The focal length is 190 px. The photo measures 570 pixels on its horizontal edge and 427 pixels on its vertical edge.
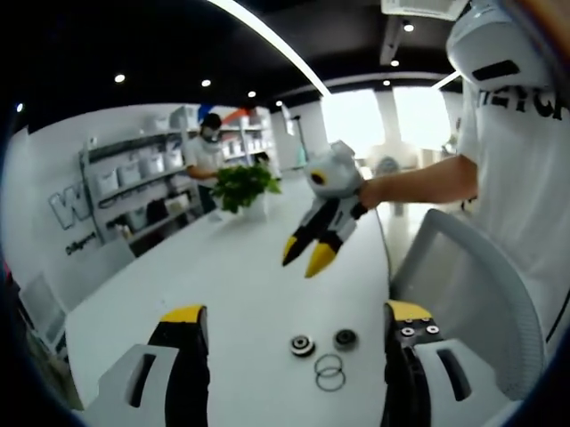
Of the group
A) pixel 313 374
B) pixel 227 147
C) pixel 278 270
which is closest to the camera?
pixel 313 374

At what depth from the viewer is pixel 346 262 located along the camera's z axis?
0.485m

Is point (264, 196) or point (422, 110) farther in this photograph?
point (422, 110)

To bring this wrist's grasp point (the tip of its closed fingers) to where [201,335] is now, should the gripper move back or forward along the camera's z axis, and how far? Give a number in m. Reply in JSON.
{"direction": "back", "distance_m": 0.038}

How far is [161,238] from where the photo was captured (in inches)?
90.07

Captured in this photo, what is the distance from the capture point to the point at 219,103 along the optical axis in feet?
10.767

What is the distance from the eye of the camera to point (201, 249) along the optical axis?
768mm

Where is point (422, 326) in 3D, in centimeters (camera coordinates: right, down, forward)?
(6.6, 5.4, 6.6)

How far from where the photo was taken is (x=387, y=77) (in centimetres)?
331.4

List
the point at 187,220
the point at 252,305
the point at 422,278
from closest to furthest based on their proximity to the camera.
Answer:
1. the point at 422,278
2. the point at 252,305
3. the point at 187,220

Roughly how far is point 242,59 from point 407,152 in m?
4.497

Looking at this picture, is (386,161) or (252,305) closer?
(252,305)

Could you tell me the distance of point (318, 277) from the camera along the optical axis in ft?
1.500

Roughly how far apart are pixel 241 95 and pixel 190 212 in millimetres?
3093

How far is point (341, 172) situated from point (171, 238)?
1121mm

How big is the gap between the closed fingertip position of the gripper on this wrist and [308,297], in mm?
306

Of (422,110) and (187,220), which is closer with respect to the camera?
(187,220)

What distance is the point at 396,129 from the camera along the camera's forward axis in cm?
408.4

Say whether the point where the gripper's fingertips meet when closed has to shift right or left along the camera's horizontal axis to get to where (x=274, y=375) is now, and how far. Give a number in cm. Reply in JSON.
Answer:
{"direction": "left", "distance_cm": 3.1}

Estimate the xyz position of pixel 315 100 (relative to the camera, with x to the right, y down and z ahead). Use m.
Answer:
(0.691, -3.415, 4.655)

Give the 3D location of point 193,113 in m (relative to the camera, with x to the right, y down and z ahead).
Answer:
(-1.521, -1.638, 2.327)

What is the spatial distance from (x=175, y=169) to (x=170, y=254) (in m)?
1.703

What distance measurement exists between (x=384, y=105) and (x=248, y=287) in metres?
5.446

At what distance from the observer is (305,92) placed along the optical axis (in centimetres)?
464.8

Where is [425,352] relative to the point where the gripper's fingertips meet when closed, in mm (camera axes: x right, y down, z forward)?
(52, -3, -67)

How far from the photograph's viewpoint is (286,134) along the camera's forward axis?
5.037 meters

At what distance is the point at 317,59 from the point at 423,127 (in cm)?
319.9
